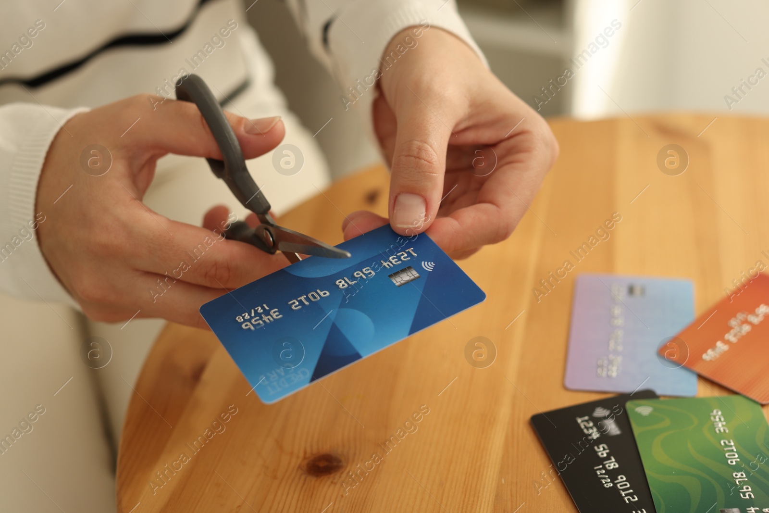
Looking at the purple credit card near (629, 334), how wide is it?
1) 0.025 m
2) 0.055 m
2
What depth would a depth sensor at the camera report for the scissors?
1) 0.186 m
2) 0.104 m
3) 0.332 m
3
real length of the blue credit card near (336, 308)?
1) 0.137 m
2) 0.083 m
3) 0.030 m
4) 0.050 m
2
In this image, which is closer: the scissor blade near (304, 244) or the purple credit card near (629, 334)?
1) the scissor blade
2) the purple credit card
1
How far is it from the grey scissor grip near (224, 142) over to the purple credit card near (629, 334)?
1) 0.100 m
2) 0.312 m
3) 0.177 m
3
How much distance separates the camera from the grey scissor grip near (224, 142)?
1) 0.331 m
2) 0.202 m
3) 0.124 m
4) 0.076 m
1
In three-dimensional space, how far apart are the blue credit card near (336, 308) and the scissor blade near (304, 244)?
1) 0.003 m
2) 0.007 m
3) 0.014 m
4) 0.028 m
4
